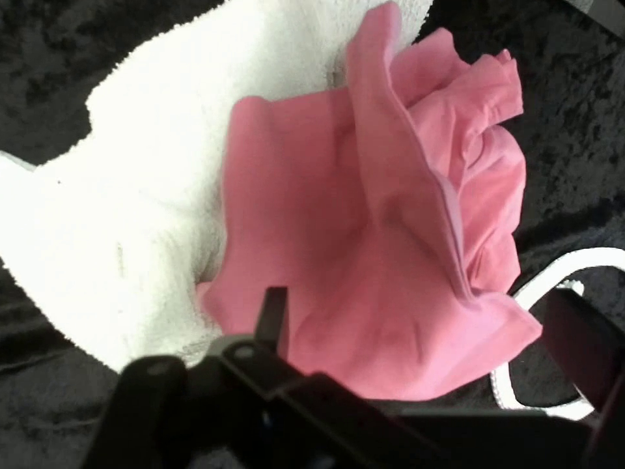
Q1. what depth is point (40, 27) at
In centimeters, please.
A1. around 23.9 cm

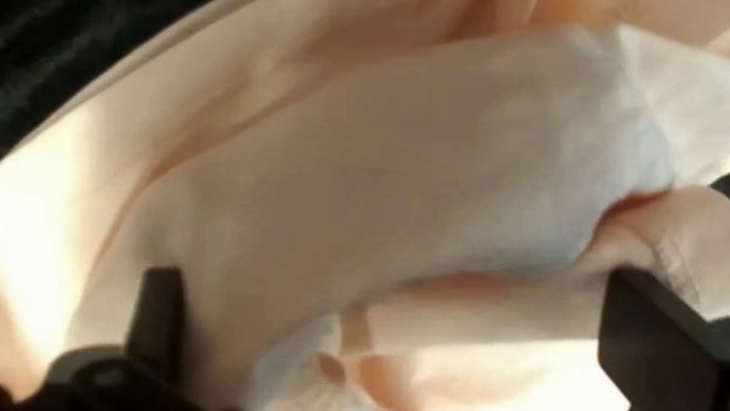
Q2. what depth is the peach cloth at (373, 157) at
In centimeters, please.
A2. around 15.5 cm

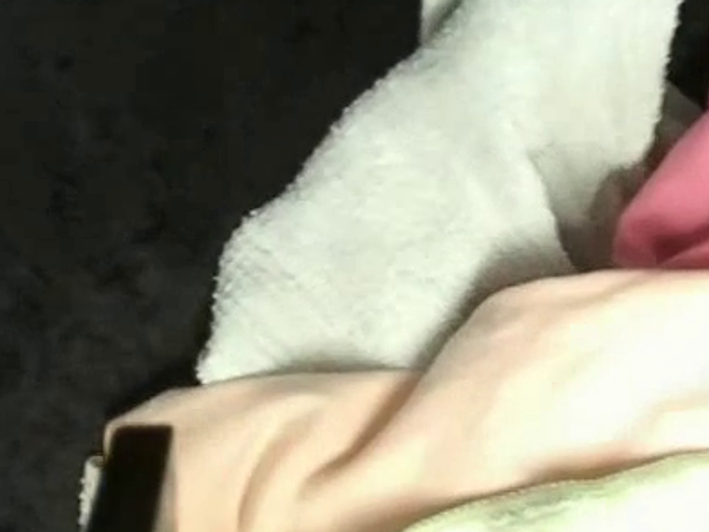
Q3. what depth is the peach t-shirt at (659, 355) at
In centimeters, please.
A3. around 39.3 cm

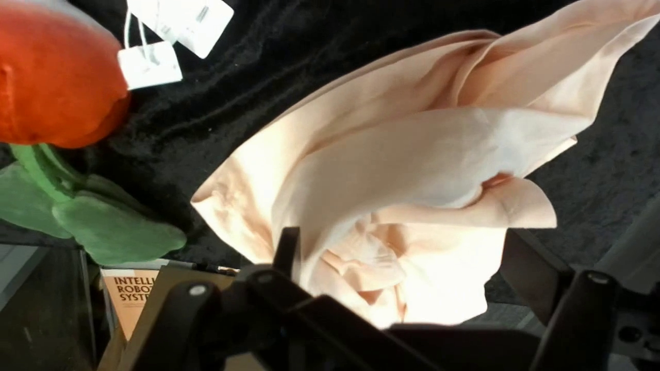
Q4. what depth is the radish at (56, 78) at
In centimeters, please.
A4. around 17.1 cm

